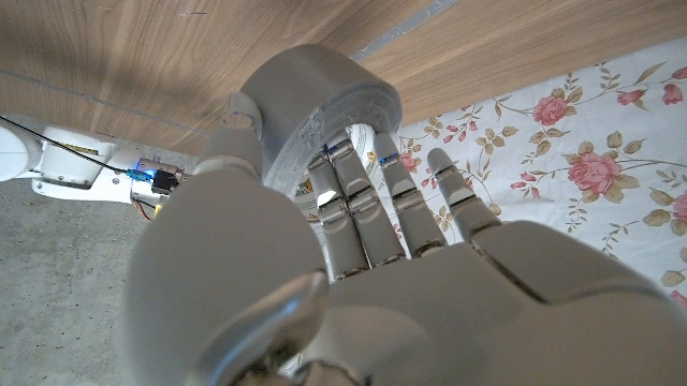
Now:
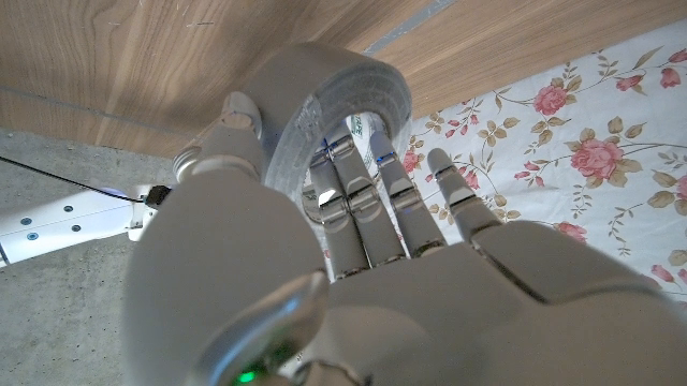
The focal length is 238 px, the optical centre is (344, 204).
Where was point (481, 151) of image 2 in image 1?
[478, 159]
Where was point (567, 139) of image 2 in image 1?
[565, 152]
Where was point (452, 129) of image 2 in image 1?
[450, 134]
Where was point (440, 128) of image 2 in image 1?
[438, 132]
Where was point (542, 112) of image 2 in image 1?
[541, 122]
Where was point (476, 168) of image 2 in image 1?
[472, 176]
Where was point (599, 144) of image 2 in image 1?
[597, 158]
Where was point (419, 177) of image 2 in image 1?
[416, 181]
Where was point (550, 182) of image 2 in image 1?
[545, 194]
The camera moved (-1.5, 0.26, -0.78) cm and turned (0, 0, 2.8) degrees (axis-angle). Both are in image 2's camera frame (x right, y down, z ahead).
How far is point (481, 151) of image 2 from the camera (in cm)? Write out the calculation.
Match in image 1: (478, 159)
Lens distortion: small
Without the rotation = (478, 159) rotated by (0, 0, -2.8) degrees = (476, 153)
Shift in x = 476 - 481 = -5 px, too small to triangulate
Estimated depth ≈ 46.7 cm
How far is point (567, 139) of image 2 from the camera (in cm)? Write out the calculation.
Match in image 1: (565, 152)
Lens distortion: small
Without the rotation = (565, 152) rotated by (0, 0, -2.8) degrees = (562, 141)
Shift in x = 562 - 567 = -5 px, too small to triangulate
Estimated depth ≈ 38.2 cm
